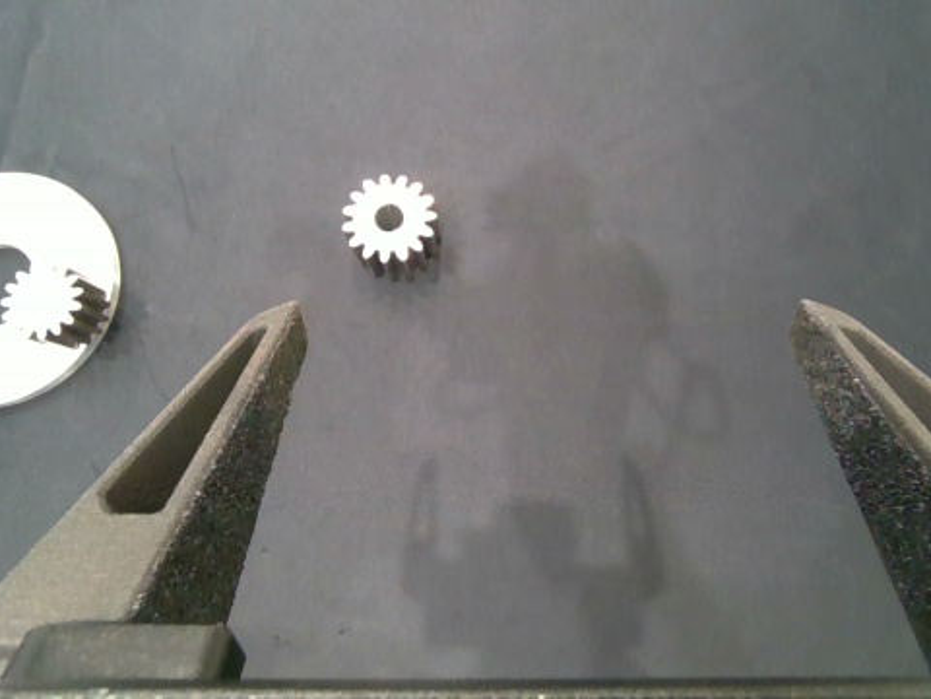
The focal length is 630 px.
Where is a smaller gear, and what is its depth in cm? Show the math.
Location: (57, 303)
Edges: (48, 341), (62, 270)
Span in pixels = √((62 - 48)² + (341 - 270)²) = 72 px
Physical span ≈ 3.7 cm
Depth = focal length · physical span / span in pixels = 630 · 3.7 / 72 = 32.4 cm
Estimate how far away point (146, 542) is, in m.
0.07
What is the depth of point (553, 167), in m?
0.38
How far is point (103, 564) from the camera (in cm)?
7.1
